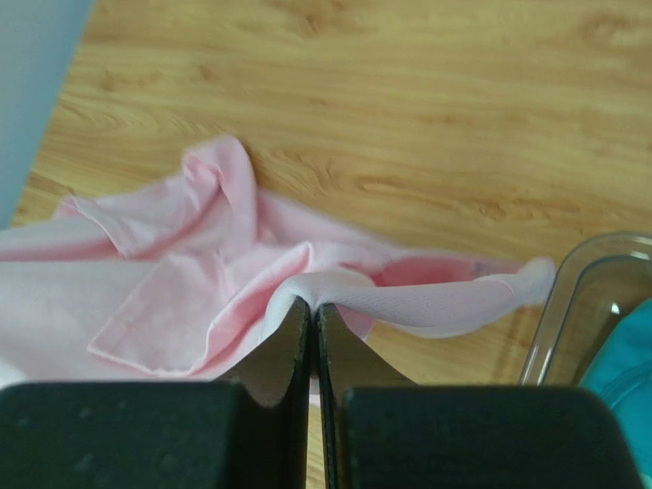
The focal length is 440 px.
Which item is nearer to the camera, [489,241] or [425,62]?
[489,241]

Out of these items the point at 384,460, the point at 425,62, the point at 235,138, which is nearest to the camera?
the point at 384,460

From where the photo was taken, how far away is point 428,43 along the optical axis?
0.477 meters

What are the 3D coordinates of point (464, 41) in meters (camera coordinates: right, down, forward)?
(0.146, -0.215, 0.462)

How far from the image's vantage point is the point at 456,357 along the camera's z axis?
0.405 m

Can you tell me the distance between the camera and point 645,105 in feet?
1.270

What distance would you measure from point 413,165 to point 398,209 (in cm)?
4.9

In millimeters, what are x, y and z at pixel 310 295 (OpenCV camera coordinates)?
(-5, 16, 135)

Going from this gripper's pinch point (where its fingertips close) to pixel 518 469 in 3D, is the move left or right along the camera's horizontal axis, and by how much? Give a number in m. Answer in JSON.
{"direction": "right", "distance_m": 0.016}

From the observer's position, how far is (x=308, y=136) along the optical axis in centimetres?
51.1

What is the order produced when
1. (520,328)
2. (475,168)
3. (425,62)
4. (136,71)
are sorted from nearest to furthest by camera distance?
1. (520,328)
2. (475,168)
3. (425,62)
4. (136,71)

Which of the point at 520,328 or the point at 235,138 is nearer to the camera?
the point at 520,328

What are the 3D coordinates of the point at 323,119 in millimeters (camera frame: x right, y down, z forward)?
(-3, -145, 507)

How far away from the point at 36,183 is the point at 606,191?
76.8 centimetres

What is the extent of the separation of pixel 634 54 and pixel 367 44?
0.262 metres

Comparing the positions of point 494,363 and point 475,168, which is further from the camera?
point 475,168

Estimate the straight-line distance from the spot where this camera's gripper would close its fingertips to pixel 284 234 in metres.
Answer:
0.333

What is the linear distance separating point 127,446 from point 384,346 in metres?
0.417

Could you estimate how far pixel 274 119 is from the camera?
53.3 centimetres

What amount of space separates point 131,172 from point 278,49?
26.4 cm

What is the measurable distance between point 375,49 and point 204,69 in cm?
24.2

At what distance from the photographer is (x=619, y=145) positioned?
1.276 feet

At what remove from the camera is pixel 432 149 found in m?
0.452

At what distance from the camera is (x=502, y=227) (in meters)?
0.412

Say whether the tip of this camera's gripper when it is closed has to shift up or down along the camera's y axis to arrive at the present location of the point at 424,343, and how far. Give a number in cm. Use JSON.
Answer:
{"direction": "down", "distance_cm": 7.7}

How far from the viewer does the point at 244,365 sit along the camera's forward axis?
0.274 ft

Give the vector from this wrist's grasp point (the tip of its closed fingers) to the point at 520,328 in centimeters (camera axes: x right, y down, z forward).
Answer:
(17.6, 5.8, 24.0)
